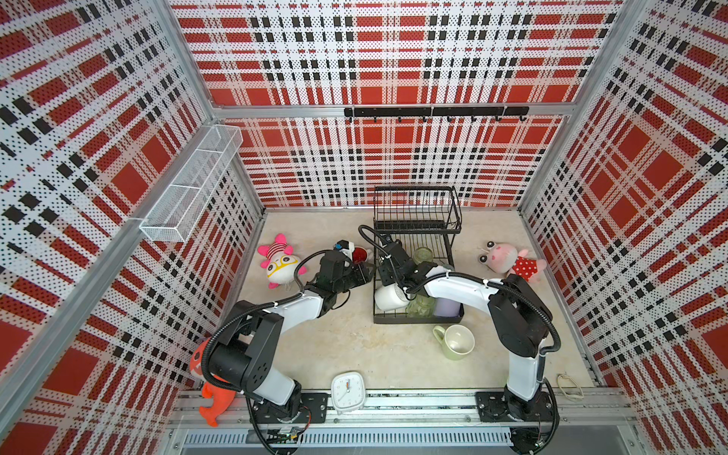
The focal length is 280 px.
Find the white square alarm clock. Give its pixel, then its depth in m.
(347, 389), 0.754 m
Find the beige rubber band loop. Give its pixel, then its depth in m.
(579, 397), 0.739 m
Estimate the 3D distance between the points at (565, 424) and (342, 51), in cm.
118.2
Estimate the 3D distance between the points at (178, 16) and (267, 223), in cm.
71.0
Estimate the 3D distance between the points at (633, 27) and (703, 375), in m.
0.849
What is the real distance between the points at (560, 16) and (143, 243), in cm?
120.7
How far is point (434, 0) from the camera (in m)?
0.711
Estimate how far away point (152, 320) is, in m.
0.690
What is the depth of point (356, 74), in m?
0.839
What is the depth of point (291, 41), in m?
0.774
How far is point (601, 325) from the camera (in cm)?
84.5
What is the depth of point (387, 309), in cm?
90.1
